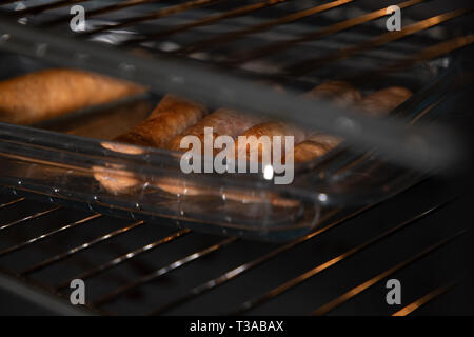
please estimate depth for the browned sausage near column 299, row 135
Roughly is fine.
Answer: 74 cm or so.
